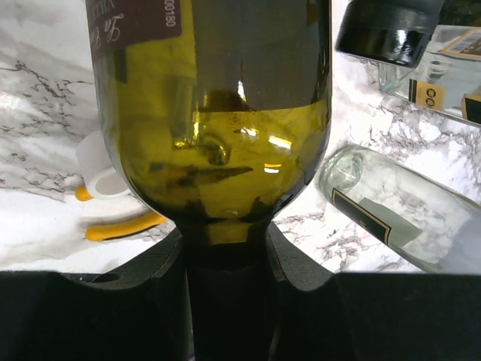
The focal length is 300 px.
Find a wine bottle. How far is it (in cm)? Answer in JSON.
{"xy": [425, 221], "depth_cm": 27.9}
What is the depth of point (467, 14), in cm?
30.7
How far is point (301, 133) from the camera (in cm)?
7.9
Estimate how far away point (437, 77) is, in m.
0.271
